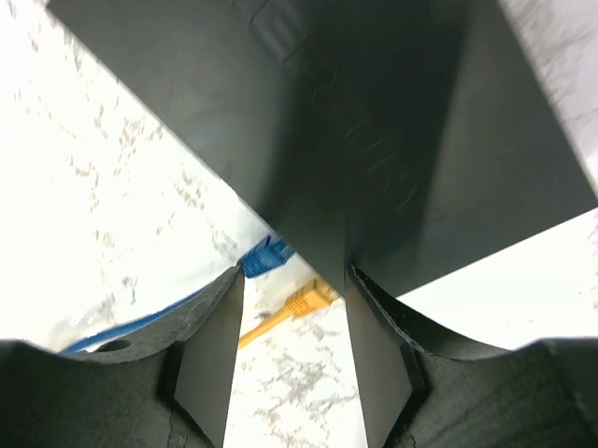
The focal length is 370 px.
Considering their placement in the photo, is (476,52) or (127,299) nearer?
(476,52)

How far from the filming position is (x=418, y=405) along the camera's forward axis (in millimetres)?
61

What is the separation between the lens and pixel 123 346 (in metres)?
0.07

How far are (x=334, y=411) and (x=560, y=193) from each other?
8.36 inches

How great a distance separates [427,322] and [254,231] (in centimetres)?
10.5

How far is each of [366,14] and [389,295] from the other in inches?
3.13

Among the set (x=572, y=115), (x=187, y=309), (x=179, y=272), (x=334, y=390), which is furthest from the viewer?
(x=334, y=390)

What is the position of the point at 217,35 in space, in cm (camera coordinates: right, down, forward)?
(-2.3, -5.5, 10.6)

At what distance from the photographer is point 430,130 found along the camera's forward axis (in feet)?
0.37

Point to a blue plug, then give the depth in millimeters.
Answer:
[265, 254], 162 millimeters

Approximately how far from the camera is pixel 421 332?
0.08 meters

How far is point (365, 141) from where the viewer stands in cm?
11.9

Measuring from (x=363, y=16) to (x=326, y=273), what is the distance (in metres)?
0.10

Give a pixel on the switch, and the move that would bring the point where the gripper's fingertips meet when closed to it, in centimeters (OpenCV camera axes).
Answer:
[420, 121], offset (4.0, -5.3, -3.6)

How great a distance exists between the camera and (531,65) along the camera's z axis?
100mm

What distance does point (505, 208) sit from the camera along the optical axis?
12.6 cm

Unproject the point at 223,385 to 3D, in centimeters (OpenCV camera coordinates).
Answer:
(-2.2, 4.8, 10.9)

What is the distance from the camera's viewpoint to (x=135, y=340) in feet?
0.25

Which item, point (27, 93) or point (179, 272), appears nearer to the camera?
point (27, 93)
